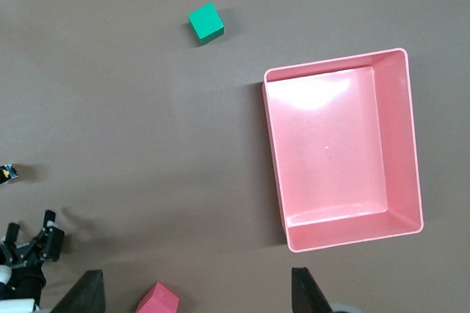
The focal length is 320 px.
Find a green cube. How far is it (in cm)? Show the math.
Position in the image: (207, 24)
Edges: (199, 8), (214, 39)
Size in pixels = sqrt((214 - 199)**2 + (39 - 8)**2) = 34 px
True size ~ 6.0 cm
Distance from the camera = focal length * true size / size in pixels = 320 * 6.0 / 34 = 56.5 cm
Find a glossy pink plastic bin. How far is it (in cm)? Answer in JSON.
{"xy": [341, 114], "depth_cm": 63.2}
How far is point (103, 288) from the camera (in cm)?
14.8
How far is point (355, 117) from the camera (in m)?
0.633
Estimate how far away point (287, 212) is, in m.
0.658
